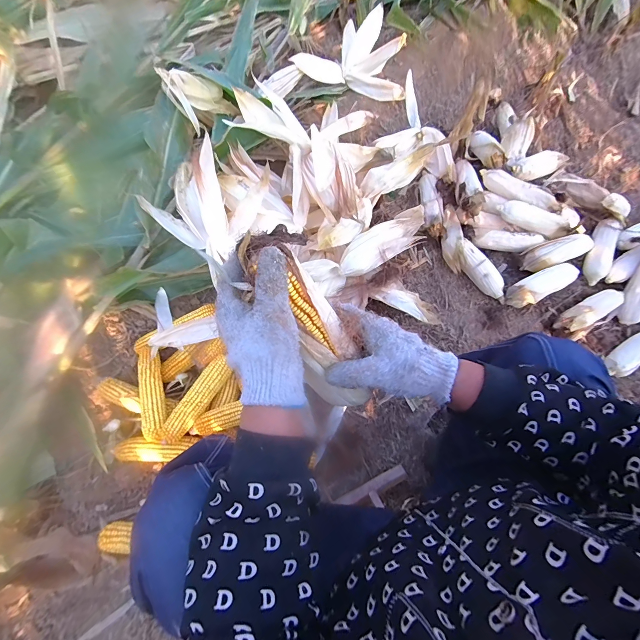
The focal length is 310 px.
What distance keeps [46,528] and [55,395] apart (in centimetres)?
27.5

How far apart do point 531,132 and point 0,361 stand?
150.6cm

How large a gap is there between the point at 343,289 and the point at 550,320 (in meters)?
0.602

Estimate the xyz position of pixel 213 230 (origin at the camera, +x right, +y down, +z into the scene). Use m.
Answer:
(-0.241, -0.201, 0.699)

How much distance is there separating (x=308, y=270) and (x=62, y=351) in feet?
1.880

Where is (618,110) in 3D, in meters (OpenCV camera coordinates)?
(1.143, -0.802, 1.189)

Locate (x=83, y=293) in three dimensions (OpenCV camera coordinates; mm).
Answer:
(-556, -63, 732)

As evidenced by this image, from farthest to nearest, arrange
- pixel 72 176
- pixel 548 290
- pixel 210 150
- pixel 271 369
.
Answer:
pixel 548 290 → pixel 72 176 → pixel 210 150 → pixel 271 369

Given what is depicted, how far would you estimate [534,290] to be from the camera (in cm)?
86.2

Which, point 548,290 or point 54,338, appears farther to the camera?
point 548,290

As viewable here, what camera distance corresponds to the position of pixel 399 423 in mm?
777

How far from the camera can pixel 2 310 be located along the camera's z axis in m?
0.660

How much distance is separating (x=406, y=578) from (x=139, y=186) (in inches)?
34.30

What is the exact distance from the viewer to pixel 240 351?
10.95 inches

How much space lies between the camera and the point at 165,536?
0.936 feet

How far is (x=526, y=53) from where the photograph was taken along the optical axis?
1162 mm

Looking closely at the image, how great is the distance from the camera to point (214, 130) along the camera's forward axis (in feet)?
2.682

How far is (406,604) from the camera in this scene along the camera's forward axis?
0.226m

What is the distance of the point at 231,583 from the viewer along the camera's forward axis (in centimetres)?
23.6

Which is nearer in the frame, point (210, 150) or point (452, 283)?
point (210, 150)

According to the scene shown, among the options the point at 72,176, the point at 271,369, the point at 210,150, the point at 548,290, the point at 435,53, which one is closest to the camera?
the point at 271,369

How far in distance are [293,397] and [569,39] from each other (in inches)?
70.79

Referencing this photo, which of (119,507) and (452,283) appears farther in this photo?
(452,283)
